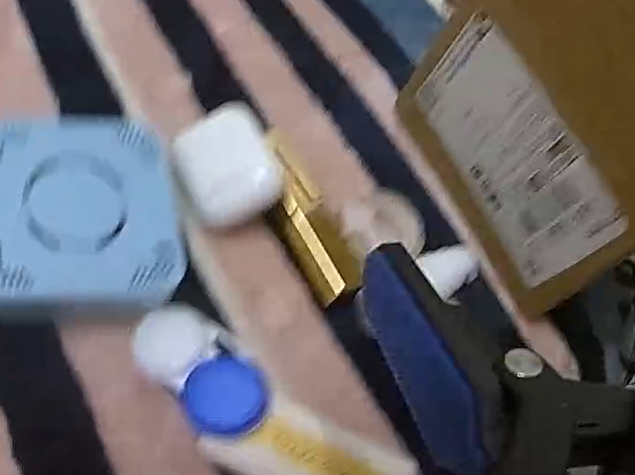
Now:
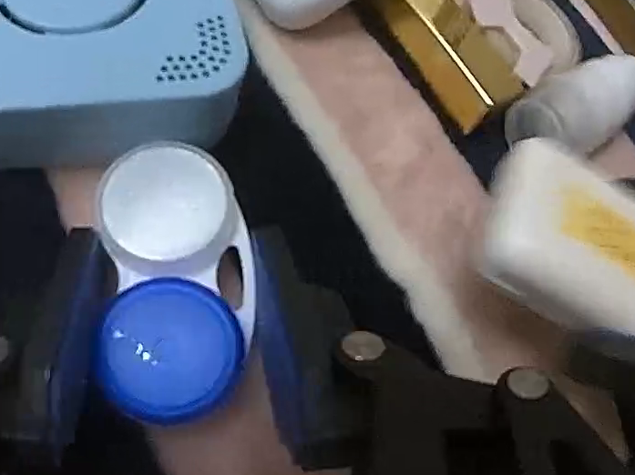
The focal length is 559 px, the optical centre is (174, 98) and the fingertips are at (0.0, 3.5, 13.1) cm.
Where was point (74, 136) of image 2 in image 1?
[76, 309]
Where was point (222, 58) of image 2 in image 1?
[169, 269]
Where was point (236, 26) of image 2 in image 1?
[178, 244]
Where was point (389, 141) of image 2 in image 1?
[273, 310]
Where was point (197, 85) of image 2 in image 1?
[154, 286]
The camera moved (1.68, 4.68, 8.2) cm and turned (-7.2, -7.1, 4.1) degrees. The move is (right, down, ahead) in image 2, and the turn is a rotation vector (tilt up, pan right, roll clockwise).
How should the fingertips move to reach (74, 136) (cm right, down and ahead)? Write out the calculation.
Match in image 1: (76, 309)
Lens distortion: too large to triangulate
Estimated depth ~ 12.6 cm
Right of the camera = (x - centre x) * depth / focal length = (74 - 174) * 12.6 / 559 = -2.3 cm
Down from the camera = (y - centre y) * depth / focal length = (136 - 98) * 12.6 / 559 = 0.9 cm
Offset = (right, down, depth) - fingertips = (-2.3, 0.9, 12.6) - (0.0, 3.5, 13.1) = (-2.3, -2.6, -0.5) cm
Between the fingers? no
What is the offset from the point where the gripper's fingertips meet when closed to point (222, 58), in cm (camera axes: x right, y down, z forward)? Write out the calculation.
Match in image 1: (169, 269)
Lens distortion: too large to triangulate
Estimated depth ~ 12.5 cm
Right of the camera = (x - centre x) * depth / focal length = (222 - 174) * 12.5 / 559 = 1.1 cm
Down from the camera = (y - centre y) * depth / focal length = (58 - 98) * 12.5 / 559 = -0.9 cm
Offset = (right, down, depth) - fingertips = (1.1, -0.9, 12.5) - (0.0, 3.5, 13.1) = (1.1, -4.4, -0.6) cm
Between the fingers? no
